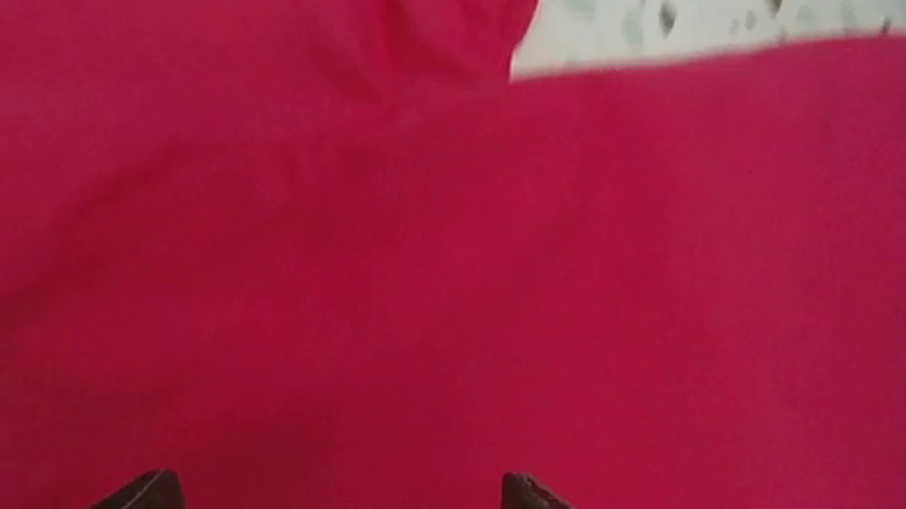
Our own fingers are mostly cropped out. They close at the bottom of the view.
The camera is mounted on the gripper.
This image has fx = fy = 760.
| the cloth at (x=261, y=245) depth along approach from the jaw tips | 9.2 cm. |
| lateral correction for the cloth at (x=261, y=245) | Left. |
